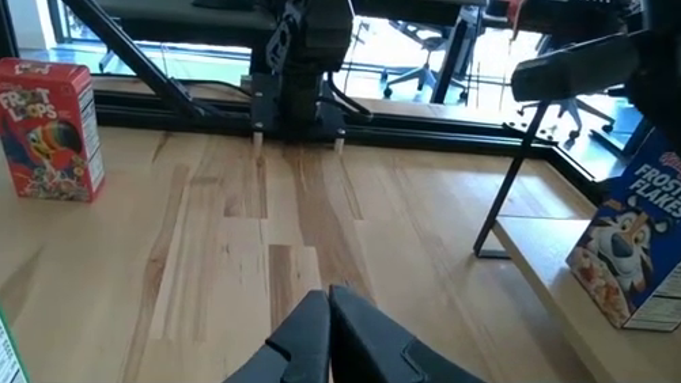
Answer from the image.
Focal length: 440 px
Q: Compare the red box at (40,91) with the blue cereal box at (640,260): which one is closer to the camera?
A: blue cereal box
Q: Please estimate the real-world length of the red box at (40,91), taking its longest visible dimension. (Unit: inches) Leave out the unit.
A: 4.9
